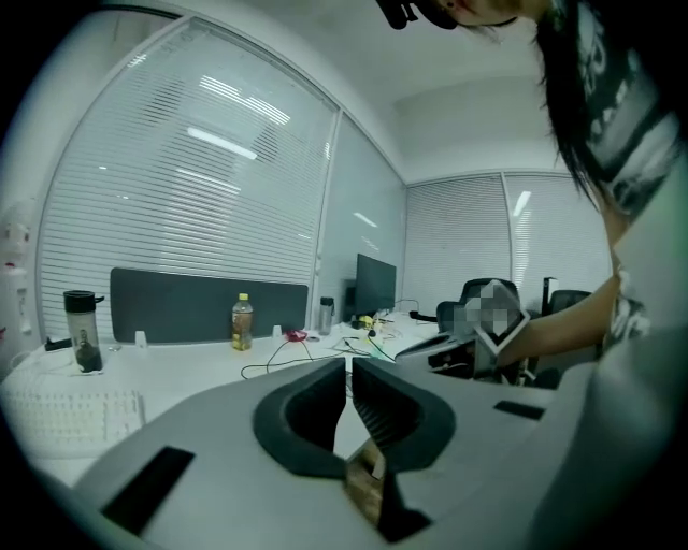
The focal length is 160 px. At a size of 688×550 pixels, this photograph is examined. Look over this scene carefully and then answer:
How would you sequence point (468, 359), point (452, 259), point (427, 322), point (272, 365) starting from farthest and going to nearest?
1. point (452, 259)
2. point (427, 322)
3. point (272, 365)
4. point (468, 359)

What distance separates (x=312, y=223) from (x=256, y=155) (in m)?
0.45

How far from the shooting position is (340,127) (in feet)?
3.19

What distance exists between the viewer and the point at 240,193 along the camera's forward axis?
574mm

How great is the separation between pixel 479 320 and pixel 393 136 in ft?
8.18

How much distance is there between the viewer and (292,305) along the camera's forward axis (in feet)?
2.49

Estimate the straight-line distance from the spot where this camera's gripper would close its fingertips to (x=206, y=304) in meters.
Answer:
0.63

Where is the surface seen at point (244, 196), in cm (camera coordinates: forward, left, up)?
(58.8, 43.3, 34.0)

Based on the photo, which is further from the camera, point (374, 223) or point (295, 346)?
point (374, 223)

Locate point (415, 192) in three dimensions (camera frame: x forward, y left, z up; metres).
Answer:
(1.823, -0.879, 1.042)

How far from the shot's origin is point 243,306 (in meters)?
0.52

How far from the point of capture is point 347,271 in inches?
43.57

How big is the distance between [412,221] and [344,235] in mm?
1183

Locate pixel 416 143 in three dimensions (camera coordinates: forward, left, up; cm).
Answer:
(180.2, -99.6, 186.2)

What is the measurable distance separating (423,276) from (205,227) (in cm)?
187.2

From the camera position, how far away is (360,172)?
1189 millimetres

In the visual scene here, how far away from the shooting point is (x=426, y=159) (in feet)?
5.65

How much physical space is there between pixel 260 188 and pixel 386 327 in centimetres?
110.6

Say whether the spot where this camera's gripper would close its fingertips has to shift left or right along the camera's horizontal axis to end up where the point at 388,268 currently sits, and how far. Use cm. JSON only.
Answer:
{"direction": "right", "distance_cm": 34.1}

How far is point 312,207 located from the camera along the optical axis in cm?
86.3

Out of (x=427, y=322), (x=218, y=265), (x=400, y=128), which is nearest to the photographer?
(x=218, y=265)

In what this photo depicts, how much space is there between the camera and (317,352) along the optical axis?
60.8 centimetres

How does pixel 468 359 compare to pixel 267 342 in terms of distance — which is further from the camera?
pixel 267 342

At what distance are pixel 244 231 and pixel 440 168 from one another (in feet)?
7.22

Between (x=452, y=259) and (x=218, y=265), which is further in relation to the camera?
(x=452, y=259)

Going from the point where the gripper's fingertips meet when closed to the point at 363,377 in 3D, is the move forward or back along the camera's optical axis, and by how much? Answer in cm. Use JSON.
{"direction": "back", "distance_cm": 1.8}

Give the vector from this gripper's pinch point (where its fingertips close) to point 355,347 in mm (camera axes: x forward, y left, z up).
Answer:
(569, -34, -267)
